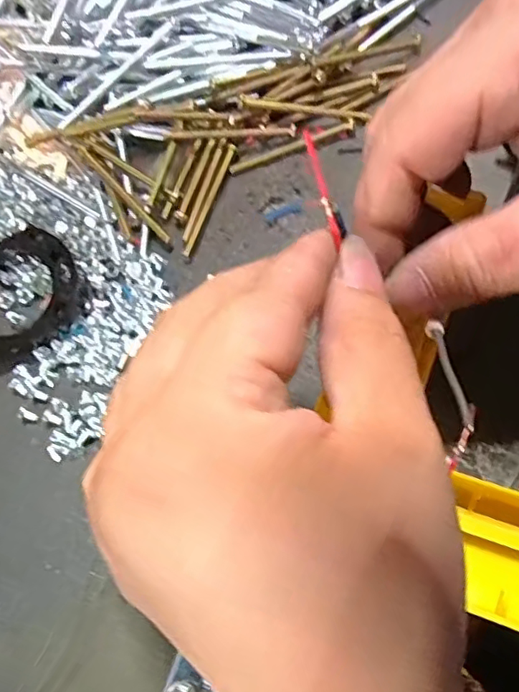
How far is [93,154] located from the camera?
0.27 m

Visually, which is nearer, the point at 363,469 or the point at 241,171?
the point at 363,469

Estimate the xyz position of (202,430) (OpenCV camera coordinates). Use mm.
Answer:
(-9, 15, 99)

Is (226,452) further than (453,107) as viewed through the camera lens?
No

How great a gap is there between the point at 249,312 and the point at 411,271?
0.06 meters

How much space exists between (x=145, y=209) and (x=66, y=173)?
0.04 metres

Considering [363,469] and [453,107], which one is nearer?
[363,469]

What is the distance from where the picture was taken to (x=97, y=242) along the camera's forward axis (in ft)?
0.86

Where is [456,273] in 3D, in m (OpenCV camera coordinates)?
(0.054, -0.018, 0.151)

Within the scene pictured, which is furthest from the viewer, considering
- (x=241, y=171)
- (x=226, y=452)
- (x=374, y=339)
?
(x=241, y=171)

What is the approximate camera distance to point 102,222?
0.27 m

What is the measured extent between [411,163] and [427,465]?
7.9 centimetres

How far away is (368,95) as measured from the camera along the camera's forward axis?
0.27m

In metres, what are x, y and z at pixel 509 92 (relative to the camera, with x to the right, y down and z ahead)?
(0.058, -0.056, 0.135)

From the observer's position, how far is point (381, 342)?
5.04 inches

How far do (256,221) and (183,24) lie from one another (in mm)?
107

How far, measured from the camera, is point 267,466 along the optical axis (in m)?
0.10

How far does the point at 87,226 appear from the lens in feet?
0.87

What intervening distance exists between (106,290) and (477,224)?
159 millimetres

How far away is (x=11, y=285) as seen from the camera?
26.3 centimetres

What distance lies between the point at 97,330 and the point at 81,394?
0.03 m

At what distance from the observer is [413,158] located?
14.7 centimetres

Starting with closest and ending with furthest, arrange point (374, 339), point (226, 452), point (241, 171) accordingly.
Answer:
point (226, 452) < point (374, 339) < point (241, 171)
